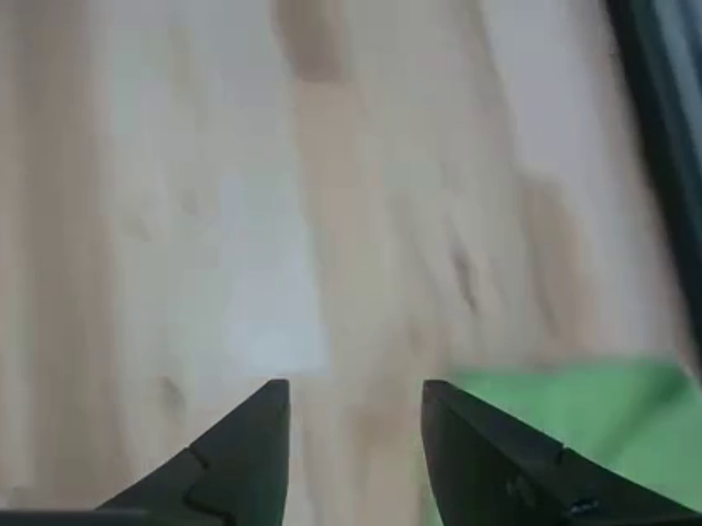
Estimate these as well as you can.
I'm aiming for the green towel at pixel 625,409: left or right from here?

That's right.

wrist cam: the green towel at pixel 625,409 above or below the jaws' center line, how far
Report lengths in inches.

That's 3.9 inches down, gripper frame.

How far does the arm still need to advance before the fingertips are even with the green towel at pixel 625,409 in inches?

Roughly 6.2 inches.

